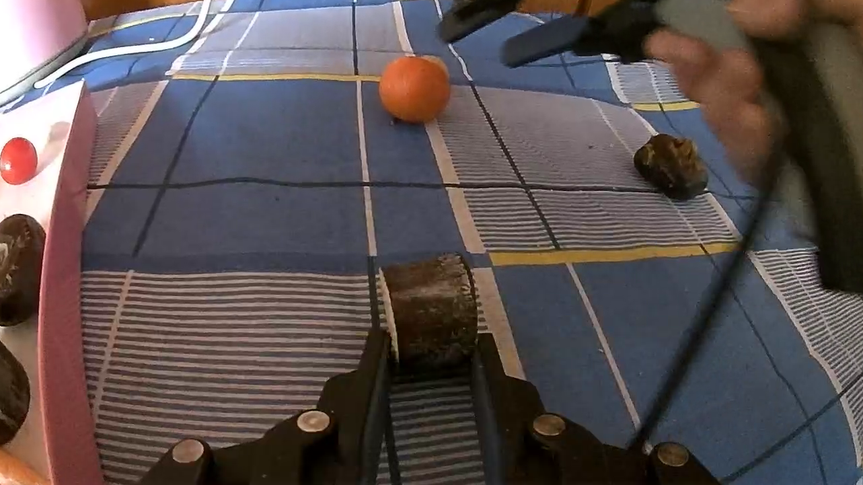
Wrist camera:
(1) Towing the orange seen at (414, 89) and the dark brown cylinder seen at (431, 308) away from the lens together, is the dark brown cylinder seen at (431, 308) the trailing one?
Solution: yes
(2) Which statement about distance from the camera is false: the orange seen at (414, 89) is nearer or the dark brown cylinder seen at (431, 308) is nearer?
Solution: the orange is nearer
